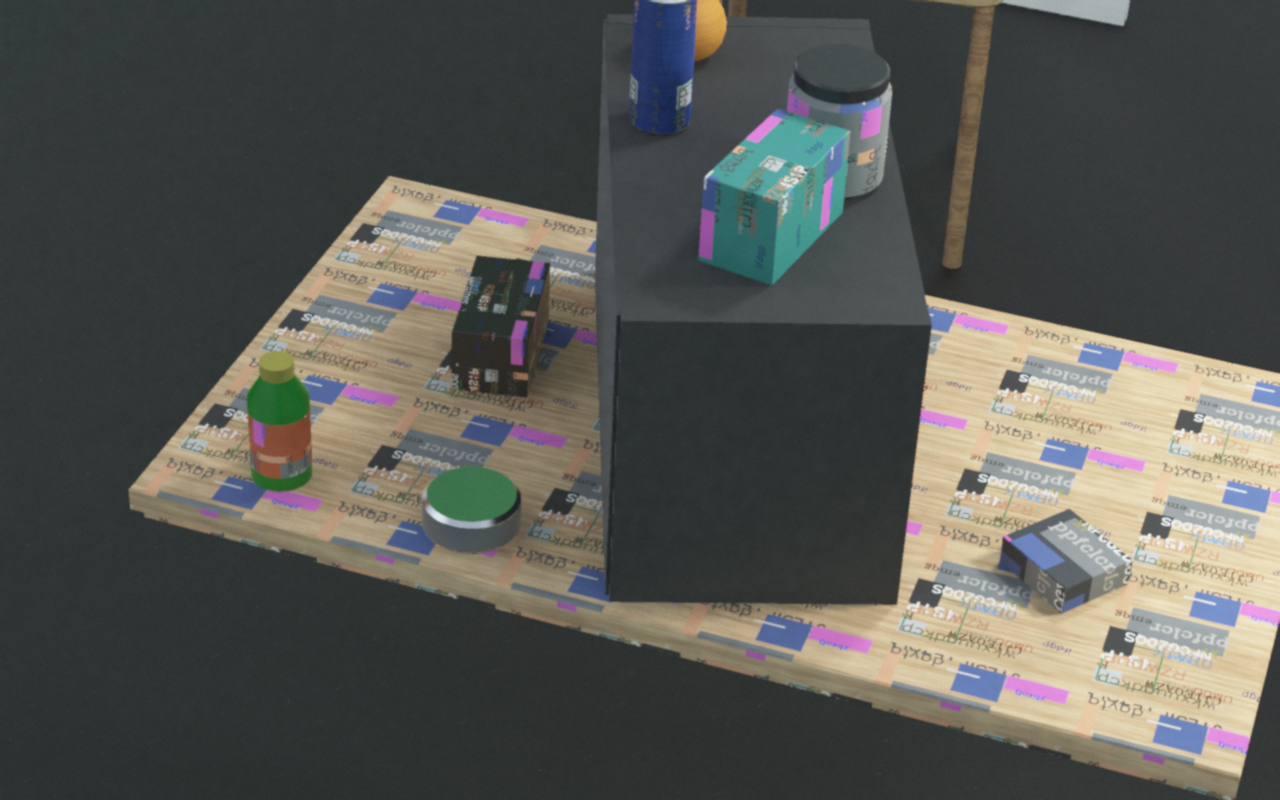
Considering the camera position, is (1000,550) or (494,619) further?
(494,619)

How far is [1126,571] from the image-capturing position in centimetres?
231.8

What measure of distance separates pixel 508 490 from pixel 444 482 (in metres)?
0.056

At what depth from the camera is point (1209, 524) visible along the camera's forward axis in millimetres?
2402

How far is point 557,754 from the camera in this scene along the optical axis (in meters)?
3.166

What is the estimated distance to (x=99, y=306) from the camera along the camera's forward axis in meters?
3.865

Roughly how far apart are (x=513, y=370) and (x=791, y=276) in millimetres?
404

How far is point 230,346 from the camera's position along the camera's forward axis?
379.9cm

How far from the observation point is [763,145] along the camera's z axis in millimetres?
2186

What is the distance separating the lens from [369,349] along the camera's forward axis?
2.566 m

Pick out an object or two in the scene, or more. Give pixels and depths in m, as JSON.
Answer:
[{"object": "can", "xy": [471, 510], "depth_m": 2.321}, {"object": "box", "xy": [773, 196], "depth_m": 2.124}]

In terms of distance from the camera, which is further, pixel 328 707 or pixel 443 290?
pixel 328 707

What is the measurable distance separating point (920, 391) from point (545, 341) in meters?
0.527

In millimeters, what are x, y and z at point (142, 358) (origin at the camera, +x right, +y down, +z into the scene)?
(-686, -57, 3768)

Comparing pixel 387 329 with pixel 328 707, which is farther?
pixel 328 707

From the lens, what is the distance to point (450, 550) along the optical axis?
7.642 feet

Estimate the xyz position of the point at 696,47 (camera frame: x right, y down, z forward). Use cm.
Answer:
(5.0, -31.2, 241.9)

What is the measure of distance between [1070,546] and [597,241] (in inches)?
22.41
